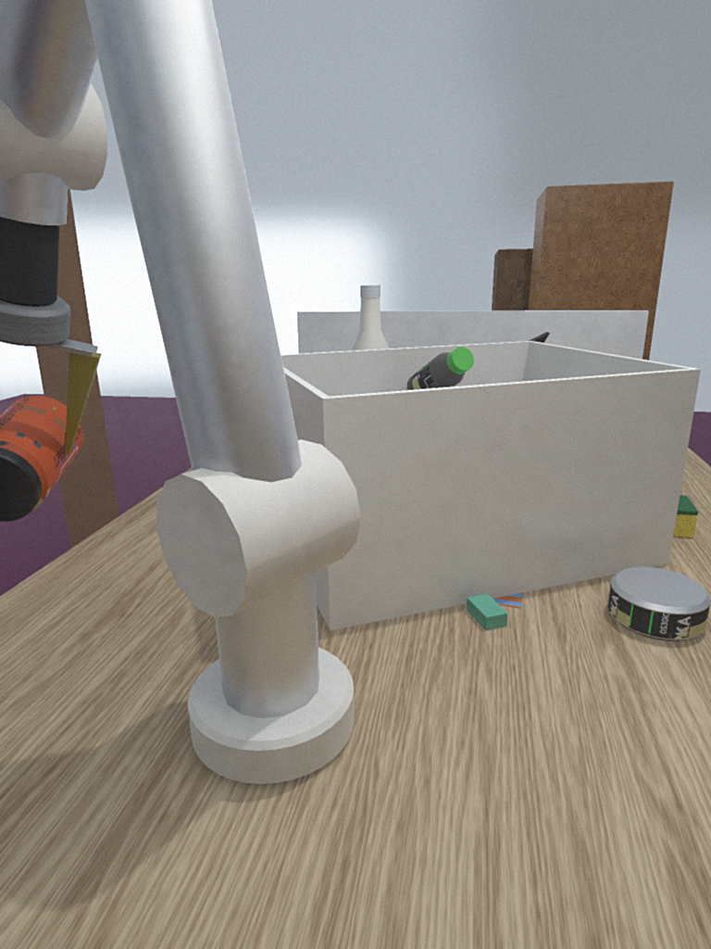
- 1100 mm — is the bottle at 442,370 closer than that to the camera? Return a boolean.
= True
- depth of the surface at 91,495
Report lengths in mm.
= 2357
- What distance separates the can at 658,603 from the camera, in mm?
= 537
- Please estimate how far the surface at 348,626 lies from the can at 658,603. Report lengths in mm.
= 280
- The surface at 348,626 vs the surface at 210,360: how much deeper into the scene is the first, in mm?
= 225
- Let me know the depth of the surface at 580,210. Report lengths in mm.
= 2184
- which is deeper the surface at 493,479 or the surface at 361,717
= surface at 493,479
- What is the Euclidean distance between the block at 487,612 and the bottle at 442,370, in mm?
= 306
